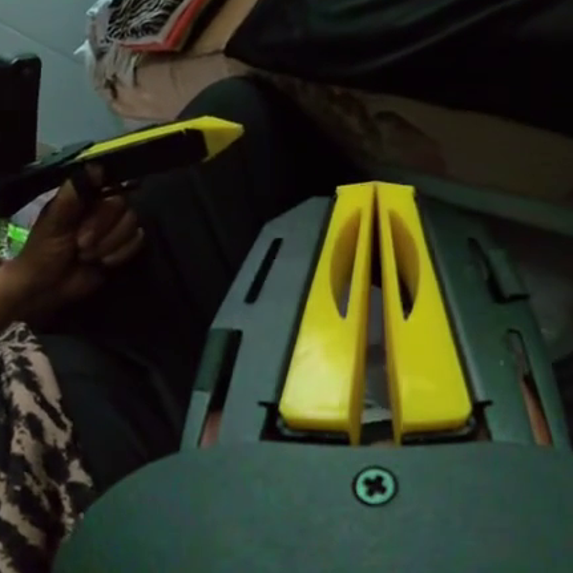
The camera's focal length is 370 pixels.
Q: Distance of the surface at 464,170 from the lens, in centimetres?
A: 34.3 cm
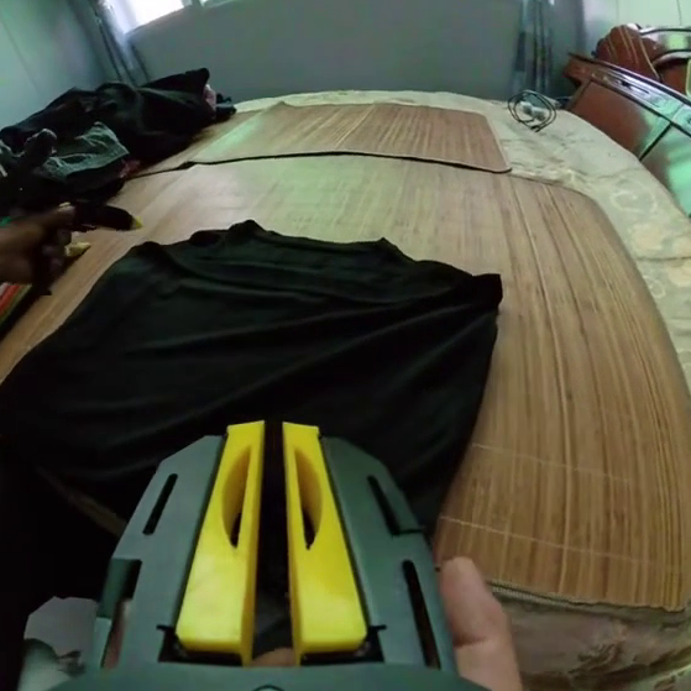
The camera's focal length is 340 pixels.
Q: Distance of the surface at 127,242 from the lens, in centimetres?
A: 64.4 cm
